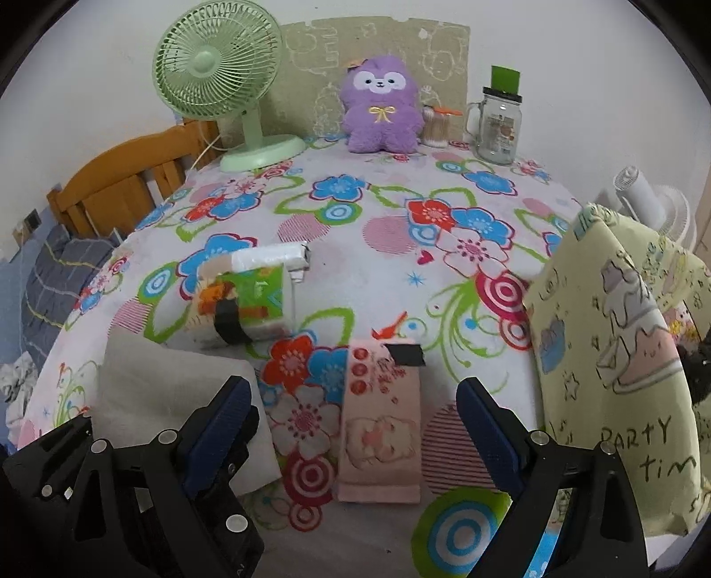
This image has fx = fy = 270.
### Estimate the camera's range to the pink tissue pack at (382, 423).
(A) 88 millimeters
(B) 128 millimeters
B

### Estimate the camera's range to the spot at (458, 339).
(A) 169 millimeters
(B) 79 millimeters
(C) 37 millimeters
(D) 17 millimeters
A

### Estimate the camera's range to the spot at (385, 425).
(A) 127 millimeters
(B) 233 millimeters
A

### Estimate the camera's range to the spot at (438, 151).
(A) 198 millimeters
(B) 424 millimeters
B

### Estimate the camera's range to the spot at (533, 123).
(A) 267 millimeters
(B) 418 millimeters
B

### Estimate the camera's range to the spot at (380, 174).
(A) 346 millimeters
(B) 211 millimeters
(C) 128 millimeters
A

